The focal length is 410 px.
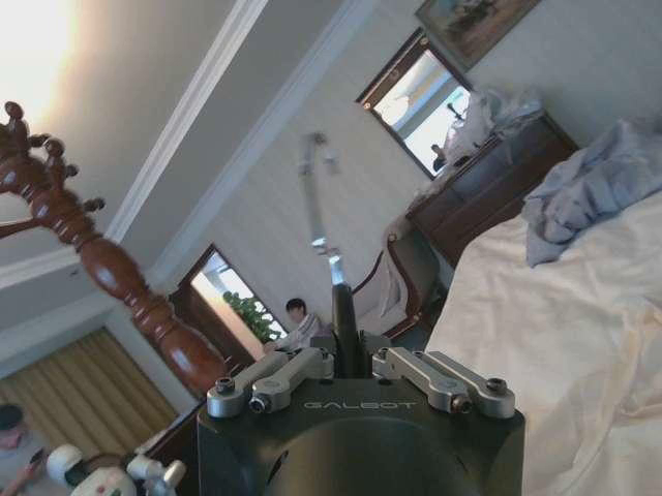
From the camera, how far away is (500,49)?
2.839 m

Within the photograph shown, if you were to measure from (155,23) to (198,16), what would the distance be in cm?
28.5

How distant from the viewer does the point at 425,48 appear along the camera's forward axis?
3012 mm

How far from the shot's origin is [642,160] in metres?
0.808

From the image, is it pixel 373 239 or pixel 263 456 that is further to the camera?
pixel 373 239

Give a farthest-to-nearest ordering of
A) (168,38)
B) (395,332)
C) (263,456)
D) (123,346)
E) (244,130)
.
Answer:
(123,346), (244,130), (395,332), (168,38), (263,456)

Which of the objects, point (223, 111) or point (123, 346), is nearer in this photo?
point (223, 111)

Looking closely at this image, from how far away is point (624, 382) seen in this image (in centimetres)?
39.2

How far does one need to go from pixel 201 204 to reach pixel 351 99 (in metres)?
1.924

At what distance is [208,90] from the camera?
2839 mm

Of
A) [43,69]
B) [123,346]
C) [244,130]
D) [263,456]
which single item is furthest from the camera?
[123,346]

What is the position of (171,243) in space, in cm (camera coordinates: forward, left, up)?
(464.0, 177.6, 9.5)

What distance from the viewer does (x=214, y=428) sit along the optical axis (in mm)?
110

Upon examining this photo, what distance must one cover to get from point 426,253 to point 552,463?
9.794 feet

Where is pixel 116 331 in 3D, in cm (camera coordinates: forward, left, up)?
(459.7, 239.2, -91.0)

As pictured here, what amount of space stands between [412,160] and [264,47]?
141.3cm

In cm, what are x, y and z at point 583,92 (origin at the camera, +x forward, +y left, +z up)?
(270.7, -173.9, 107.6)

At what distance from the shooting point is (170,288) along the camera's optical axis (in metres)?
4.942

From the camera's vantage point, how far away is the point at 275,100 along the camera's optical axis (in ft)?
11.751

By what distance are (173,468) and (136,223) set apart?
232.2 centimetres

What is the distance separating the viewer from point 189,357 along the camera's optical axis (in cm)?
75.1

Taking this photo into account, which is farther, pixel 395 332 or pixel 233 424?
pixel 395 332

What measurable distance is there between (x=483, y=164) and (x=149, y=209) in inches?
109.55
